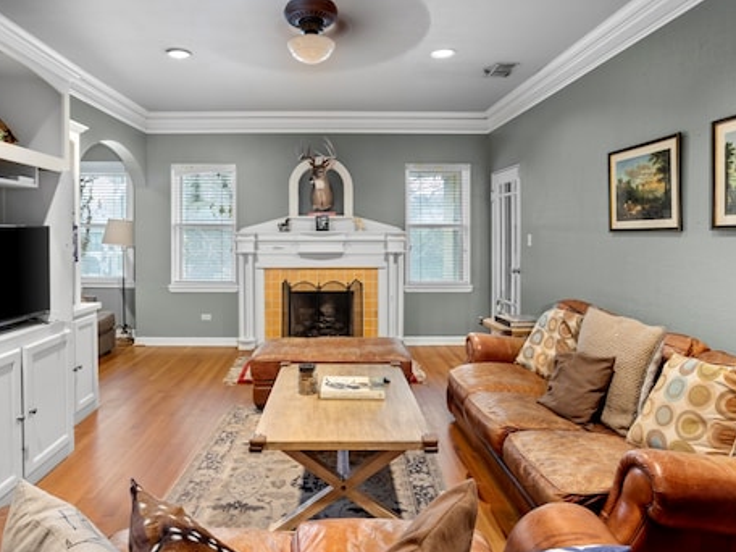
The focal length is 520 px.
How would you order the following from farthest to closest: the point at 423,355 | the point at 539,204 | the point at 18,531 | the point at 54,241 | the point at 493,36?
the point at 423,355
the point at 539,204
the point at 493,36
the point at 54,241
the point at 18,531

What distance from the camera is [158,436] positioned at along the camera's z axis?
11.4ft

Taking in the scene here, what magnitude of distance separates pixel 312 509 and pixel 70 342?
1817 millimetres

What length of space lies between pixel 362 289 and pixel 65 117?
3.64 meters

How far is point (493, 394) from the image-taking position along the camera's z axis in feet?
9.95

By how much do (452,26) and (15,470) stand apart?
3.64 meters

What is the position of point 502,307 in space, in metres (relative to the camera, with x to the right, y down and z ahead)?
(1.49, 0.34, 5.87)

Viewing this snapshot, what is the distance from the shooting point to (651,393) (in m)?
2.40

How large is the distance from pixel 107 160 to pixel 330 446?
629 cm

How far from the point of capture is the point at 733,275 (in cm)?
257

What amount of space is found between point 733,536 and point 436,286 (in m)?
4.65

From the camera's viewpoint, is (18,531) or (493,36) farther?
(493,36)

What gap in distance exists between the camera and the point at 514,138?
5391 mm

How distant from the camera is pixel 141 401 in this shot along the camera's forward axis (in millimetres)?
4185

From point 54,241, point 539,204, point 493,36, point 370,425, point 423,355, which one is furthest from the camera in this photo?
point 423,355

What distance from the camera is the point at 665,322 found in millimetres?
3072

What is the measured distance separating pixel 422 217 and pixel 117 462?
4.31 m

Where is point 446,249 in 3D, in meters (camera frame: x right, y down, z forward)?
(0.95, -0.33, 6.37)

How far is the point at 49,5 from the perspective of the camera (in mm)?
2922

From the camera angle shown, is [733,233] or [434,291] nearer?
[733,233]

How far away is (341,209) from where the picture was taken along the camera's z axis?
623 centimetres

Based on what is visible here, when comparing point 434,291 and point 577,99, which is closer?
point 577,99

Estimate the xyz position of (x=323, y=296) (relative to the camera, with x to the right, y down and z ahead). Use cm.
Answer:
(-52, 23, 598)
